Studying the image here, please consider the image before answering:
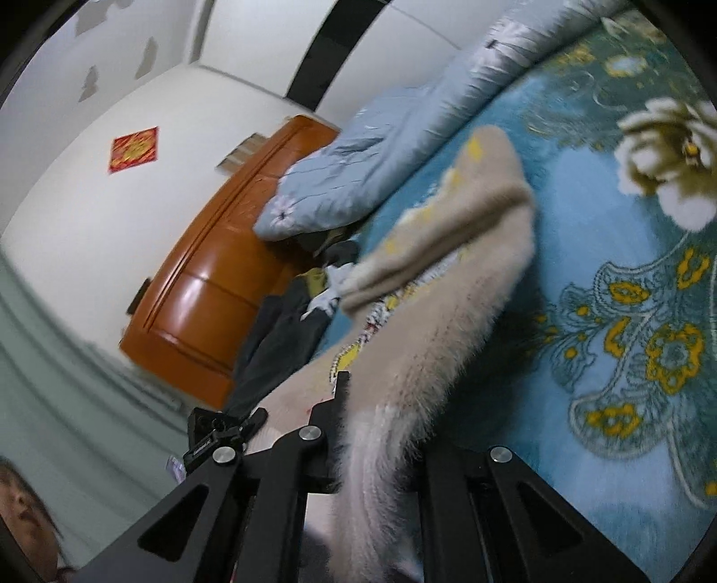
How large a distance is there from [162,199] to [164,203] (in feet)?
0.11

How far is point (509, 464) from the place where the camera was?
0.197 feet

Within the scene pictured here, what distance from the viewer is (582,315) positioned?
120 mm

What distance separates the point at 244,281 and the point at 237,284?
0.103 feet

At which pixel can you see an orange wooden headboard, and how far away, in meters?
(215, 287), 0.971 meters

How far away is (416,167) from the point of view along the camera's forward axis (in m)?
0.59

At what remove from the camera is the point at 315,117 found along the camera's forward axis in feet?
5.63

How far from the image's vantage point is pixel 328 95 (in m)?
1.52

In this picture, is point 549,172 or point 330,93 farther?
point 330,93

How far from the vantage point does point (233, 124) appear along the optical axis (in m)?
1.38

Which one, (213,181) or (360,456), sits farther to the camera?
(213,181)

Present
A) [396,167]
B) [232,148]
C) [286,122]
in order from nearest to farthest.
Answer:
1. [396,167]
2. [232,148]
3. [286,122]

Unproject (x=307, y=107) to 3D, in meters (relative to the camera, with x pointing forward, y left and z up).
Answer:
(1.663, 0.372, 1.524)

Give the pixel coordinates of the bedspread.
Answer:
(628, 314)

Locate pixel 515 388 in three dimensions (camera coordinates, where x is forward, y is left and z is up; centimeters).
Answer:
(14.4, -9.8, -5.0)

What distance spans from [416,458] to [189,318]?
1053mm

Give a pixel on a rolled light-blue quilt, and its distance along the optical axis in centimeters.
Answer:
(381, 148), 75.7 centimeters

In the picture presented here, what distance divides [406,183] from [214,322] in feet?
2.66

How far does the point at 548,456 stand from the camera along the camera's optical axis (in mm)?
101

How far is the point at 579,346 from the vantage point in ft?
0.38
